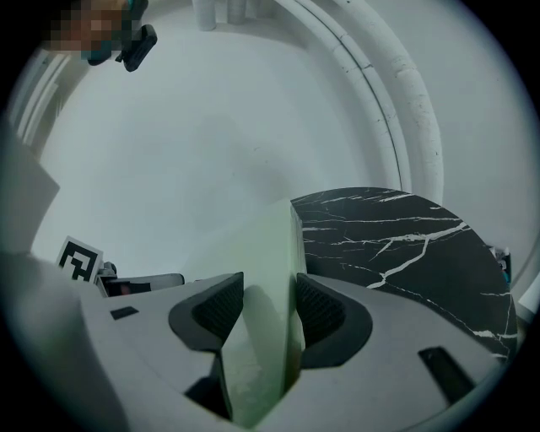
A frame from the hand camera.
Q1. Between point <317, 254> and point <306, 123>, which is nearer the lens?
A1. Point <317, 254>

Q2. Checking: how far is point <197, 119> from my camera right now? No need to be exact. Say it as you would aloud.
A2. Forty-seven centimetres

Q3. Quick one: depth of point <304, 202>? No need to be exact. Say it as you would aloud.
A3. Forty-eight centimetres

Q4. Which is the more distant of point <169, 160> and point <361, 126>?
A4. Point <361, 126>

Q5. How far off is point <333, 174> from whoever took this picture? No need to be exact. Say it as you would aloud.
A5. Sixty-six centimetres

